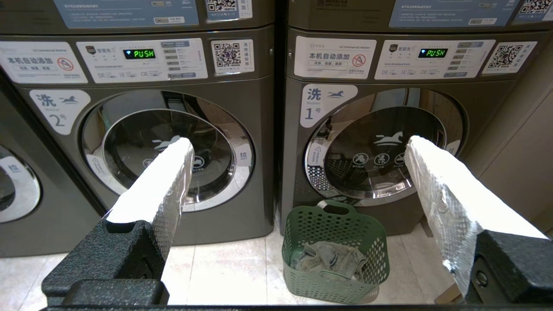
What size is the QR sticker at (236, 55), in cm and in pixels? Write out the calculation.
Actual size ≈ 9.9 cm
Edges: (213, 57), (253, 55)
Size in pixels = √((253 − 213)² + (57 − 55)²) = 40 px
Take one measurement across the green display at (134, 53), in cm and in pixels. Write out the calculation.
Actual size ≈ 7.0 cm
Edges: (124, 54), (154, 53)
Size in pixels = √((154 − 124)² + (54 − 53)²) = 30 px
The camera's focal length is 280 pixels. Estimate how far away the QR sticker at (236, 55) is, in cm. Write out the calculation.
Depth = focal length × actual size / size in pixels = 280 × 9.9 / 40 = 69.3 cm
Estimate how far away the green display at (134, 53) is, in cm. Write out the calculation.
Depth = focal length × actual size / size in pixels = 280 × 7.0 / 30 = 65.3 cm
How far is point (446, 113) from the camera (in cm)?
86.1
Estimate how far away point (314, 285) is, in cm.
107.0
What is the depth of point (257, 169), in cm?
102.1
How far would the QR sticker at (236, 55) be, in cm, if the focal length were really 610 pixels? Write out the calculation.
Depth = focal length × actual size / size in pixels = 610 × 9.9 / 40 = 151.0 cm
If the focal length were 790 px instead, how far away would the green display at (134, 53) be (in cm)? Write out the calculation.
Depth = focal length × actual size / size in pixels = 790 × 7.0 / 30 = 184.3 cm
